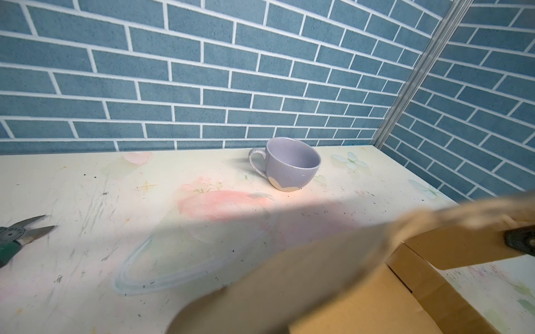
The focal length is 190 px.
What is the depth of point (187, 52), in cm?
37.5
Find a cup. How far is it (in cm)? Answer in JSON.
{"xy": [288, 171], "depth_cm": 35.6}
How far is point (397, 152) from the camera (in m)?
0.740
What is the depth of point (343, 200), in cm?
42.9
